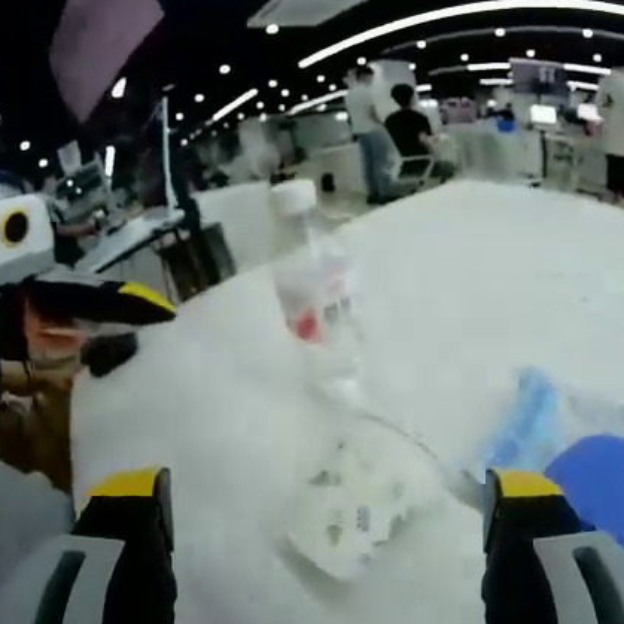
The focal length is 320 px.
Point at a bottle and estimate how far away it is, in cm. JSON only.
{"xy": [313, 273], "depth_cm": 20.9}
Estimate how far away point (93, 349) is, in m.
0.416
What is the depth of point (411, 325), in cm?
33.2
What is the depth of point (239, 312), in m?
0.447
